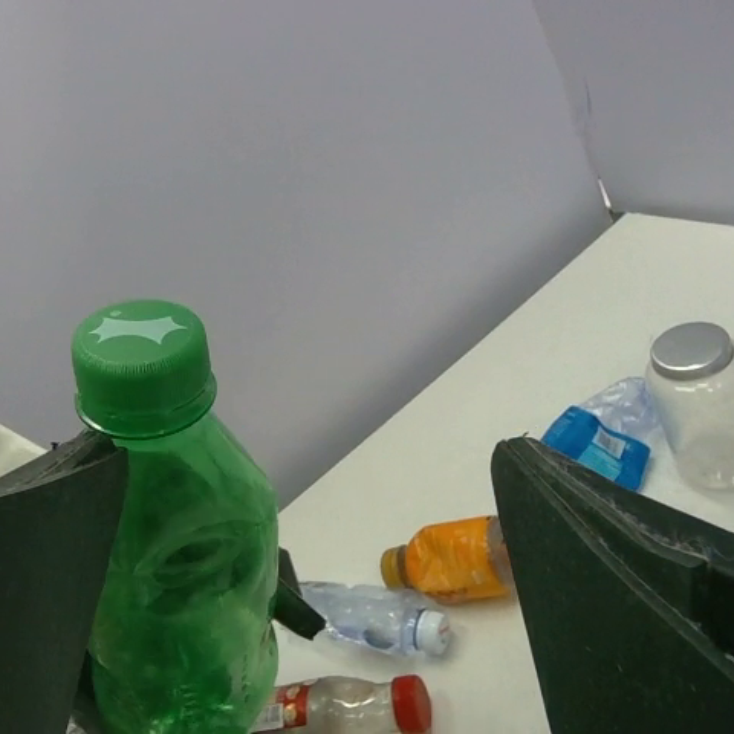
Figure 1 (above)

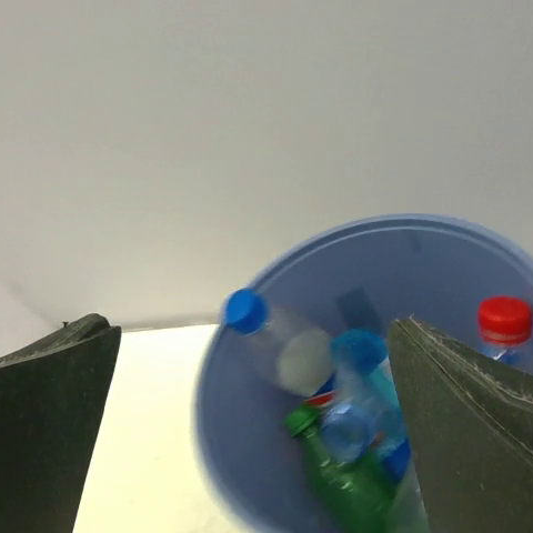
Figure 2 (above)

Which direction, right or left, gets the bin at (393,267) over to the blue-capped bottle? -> Left
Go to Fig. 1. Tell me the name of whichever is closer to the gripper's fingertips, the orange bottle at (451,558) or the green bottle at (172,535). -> The green bottle
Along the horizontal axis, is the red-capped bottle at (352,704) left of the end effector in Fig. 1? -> No
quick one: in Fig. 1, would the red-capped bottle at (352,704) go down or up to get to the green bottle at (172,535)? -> Up
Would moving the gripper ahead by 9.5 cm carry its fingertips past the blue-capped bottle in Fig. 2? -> No
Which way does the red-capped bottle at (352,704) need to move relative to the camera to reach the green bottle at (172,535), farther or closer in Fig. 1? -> Closer
